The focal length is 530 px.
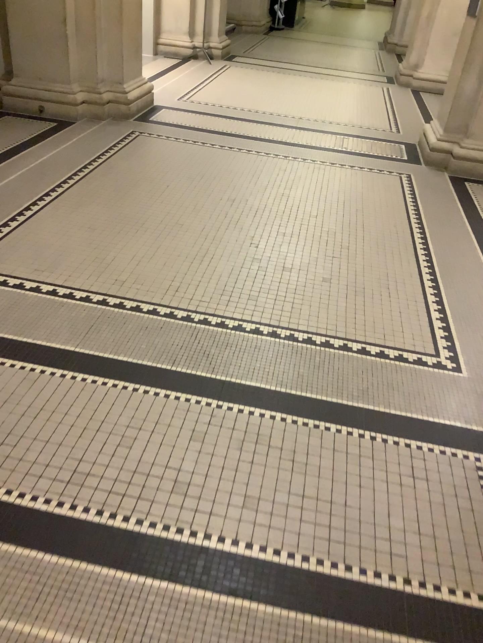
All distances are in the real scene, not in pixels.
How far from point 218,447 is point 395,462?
0.60 meters

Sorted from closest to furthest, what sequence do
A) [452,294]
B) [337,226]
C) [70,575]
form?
[70,575], [452,294], [337,226]

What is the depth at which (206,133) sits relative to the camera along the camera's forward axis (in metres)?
4.94

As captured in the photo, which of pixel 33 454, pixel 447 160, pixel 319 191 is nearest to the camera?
pixel 33 454

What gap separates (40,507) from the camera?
5.06ft

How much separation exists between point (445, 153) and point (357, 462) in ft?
12.2

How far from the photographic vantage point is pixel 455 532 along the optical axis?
161cm

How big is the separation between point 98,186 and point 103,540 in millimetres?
2667

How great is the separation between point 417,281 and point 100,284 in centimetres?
168

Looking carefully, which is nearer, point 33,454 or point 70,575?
point 70,575

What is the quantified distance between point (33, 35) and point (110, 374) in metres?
3.83

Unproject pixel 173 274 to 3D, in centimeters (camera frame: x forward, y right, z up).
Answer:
(273, -34, 21)

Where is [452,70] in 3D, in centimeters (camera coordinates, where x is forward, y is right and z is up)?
(448, 178, 205)

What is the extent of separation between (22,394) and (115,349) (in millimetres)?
409

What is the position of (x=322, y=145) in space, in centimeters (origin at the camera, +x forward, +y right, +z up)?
(493, 75, 156)

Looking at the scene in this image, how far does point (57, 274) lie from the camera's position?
262 centimetres

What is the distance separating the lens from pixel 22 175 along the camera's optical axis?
144 inches

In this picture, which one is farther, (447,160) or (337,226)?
(447,160)

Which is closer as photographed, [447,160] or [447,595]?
[447,595]

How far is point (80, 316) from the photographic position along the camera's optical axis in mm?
2336

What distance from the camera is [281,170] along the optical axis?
425 cm

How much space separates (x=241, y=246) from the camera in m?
3.07

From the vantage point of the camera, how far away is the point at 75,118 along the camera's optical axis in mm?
4949
